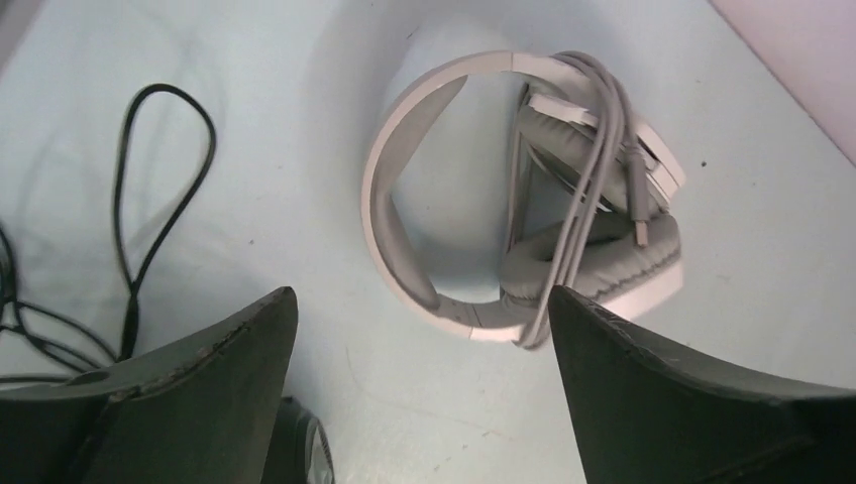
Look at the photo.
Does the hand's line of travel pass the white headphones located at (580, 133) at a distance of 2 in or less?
no

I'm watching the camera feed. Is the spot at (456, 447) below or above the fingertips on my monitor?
below

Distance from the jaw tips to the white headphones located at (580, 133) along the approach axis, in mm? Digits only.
110

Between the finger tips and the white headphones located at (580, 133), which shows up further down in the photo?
the finger tips

